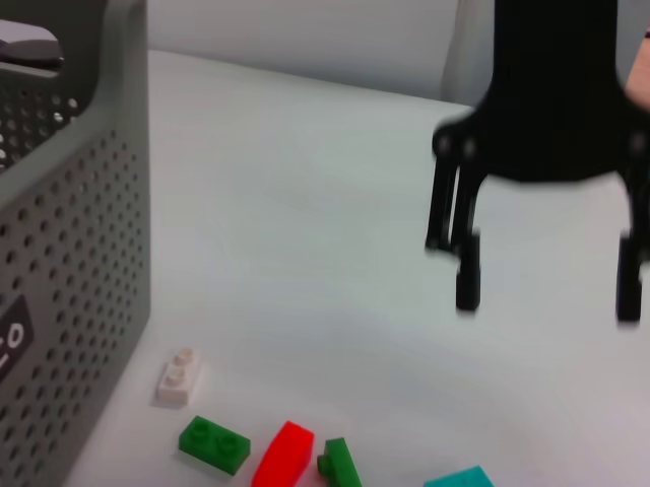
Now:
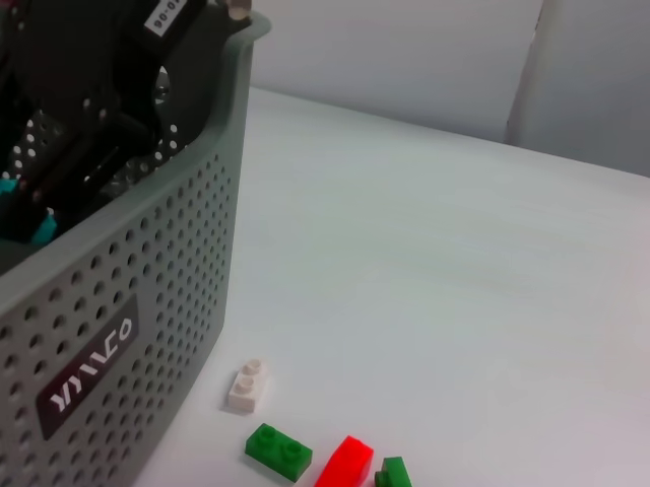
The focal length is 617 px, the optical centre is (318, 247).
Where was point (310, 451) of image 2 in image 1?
[247, 441]
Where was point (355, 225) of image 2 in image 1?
[291, 195]
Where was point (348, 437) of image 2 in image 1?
[287, 422]
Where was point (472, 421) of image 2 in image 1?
[417, 390]
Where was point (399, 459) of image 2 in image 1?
[341, 440]
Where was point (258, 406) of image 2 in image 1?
[192, 397]
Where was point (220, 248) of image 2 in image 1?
[134, 232]
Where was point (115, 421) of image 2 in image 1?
[18, 435]
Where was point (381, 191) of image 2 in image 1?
[316, 157]
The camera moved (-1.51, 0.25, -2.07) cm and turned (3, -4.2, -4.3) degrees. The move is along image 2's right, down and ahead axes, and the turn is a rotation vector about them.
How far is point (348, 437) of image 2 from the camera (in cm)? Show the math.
Match in image 1: (287, 422)
Lens distortion: small
Without the rotation = (287, 422) rotated by (-3, 4.2, 4.3) degrees = (318, 456)
Parallax in x = 318 − 348 = -30 px
Pixels from centre = 318 − 318 = 0 px
Depth = (focal length × move right − pixels from centre × move ahead) ÷ parallax = (617 × (-1.51) − 0 × (-2.07)) ÷ (-30) = (-931.67 − 0) ÷ (-30) = -931.67 ÷ (-30) = 31.1 cm
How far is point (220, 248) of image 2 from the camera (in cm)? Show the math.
Match in image 1: (134, 232)
Lens distortion: small
Without the rotation = (134, 232) rotated by (-3, 4.2, 4.3) degrees = (183, 252)
Parallax in x = 183 − 220 = -37 px
Pixels from centre = 183 − 318 = -135 px
Depth = (focal length × move right − pixels from centre × move ahead) ÷ parallax = (617 × (-1.51) − (-135) × (-2.07)) ÷ (-37) = (-931.67 − 279.45) ÷ (-37) = -1211.12 ÷ (-37) = 32.7 cm
